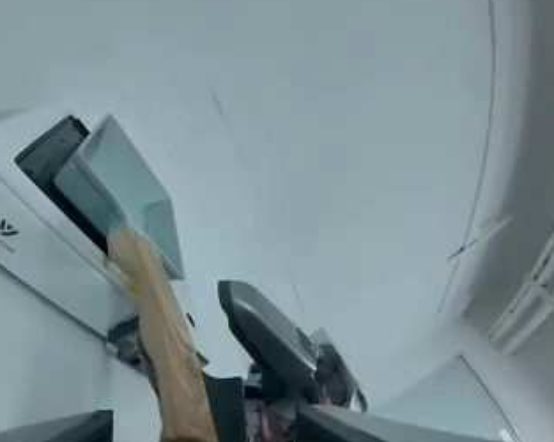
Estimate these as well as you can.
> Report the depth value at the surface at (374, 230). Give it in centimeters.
110.6
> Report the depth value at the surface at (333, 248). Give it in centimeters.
104.7
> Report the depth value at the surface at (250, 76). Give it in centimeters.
62.4
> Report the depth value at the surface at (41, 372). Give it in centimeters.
13.1
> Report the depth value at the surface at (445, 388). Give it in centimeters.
212.0
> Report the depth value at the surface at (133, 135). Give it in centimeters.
55.6
